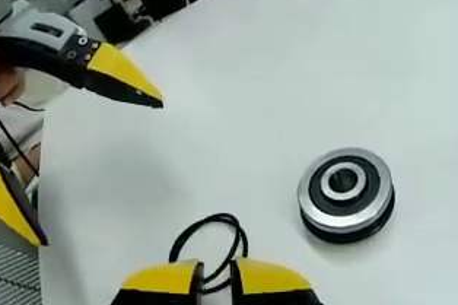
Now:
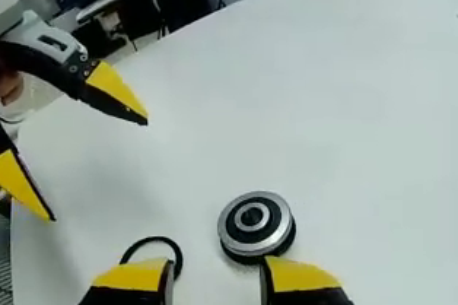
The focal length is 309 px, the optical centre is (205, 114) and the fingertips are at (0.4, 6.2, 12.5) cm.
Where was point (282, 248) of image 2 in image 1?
[379, 222]
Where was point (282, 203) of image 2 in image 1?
[378, 163]
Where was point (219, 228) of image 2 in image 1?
[300, 198]
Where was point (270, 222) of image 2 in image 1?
[367, 188]
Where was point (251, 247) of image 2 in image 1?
[342, 221]
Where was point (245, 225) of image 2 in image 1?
[335, 192]
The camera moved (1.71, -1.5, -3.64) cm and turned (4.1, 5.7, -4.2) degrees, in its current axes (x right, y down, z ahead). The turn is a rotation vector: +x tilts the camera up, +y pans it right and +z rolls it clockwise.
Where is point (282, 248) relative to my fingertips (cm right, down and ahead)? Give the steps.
Same point in image 1: (379, 222)
Lens distortion: too large to triangulate
Estimated depth ≈ 14.8 cm
Right of the camera ≈ 4.0 cm
Down from the camera ≈ 7.0 cm
Offset = (right, down, depth) - fingertips = (4.0, 7.0, 14.8) - (0.4, 6.2, 12.5) = (3.6, 0.8, 2.3) cm
Would closing now pinch that exact spot? no
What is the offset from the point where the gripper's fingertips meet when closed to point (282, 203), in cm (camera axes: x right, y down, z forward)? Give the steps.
Same point in image 1: (378, 163)
Lens distortion: too large to triangulate
Estimated depth ≈ 16.1 cm
Right of the camera ≈ 4.2 cm
Down from the camera ≈ 4.9 cm
Offset = (right, down, depth) - fingertips = (4.2, 4.9, 16.1) - (0.4, 6.2, 12.5) = (3.8, -1.3, 3.6) cm
Would closing now pinch that exact spot? no
